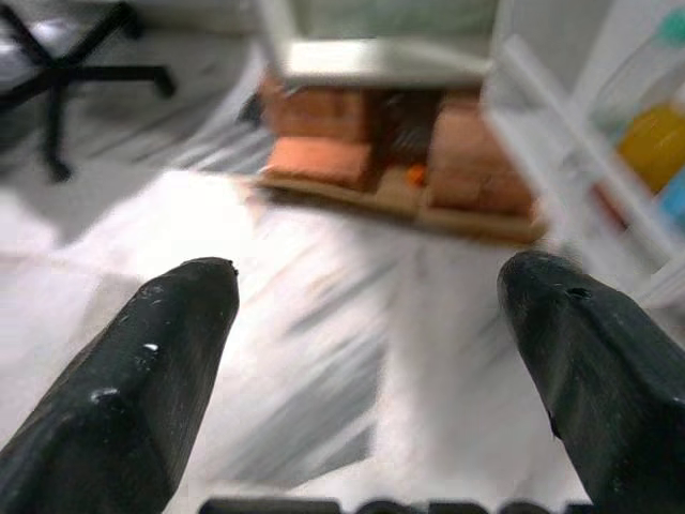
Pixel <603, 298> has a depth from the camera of 7cm.
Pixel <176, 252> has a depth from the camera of 91cm.
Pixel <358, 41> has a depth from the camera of 79cm.
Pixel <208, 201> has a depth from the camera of 96cm.
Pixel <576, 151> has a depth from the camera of 46cm.
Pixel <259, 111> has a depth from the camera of 106cm.
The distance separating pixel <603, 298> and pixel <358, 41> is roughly 82cm.
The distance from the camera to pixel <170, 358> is 6cm.
